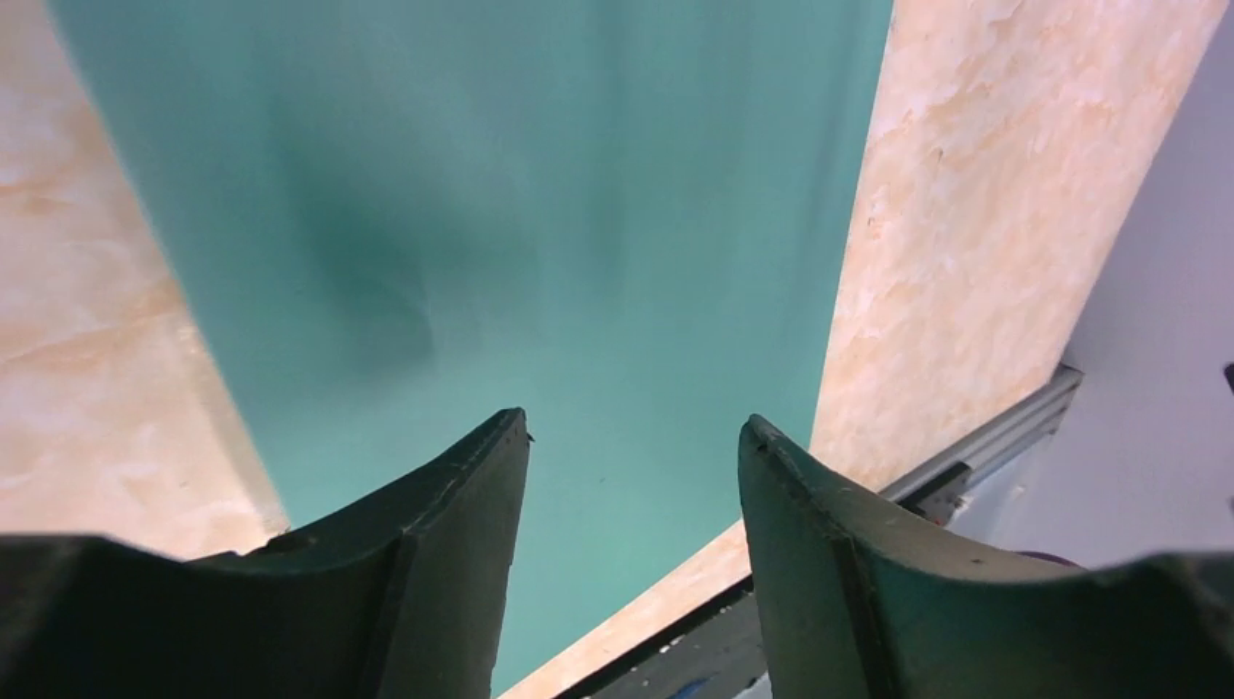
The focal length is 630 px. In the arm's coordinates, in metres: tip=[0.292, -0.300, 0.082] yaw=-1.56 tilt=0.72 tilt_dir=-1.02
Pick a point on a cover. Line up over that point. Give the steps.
Cover: pixel (633, 431)
Where the gripper would land: (503, 328)
Offset right in the picture ≈ 0.052 m
Offset up in the picture ≈ -0.064 m
Picture right, in the arm's axes = (cos(yaw), sin(yaw)) = (cos(-1.56), sin(-1.56)) = (0.011, -1.000)
Picture up, in the arm's axes = (-sin(yaw), cos(yaw)) = (1.000, 0.011)
Move = offset right × picture right + offset up × picture up = 0.052 × (0.011, -1.000) + (-0.064) × (1.000, 0.011) = (-0.063, -0.053) m
New position = tip + move = (0.292, -0.300) + (-0.063, -0.053) = (0.229, -0.353) m
Length of the move = √((-0.063)² + (-0.053)²) = 0.082 m
Lined up before the move (within 0.02 m)? 0.082 ≥ 0.02, so no
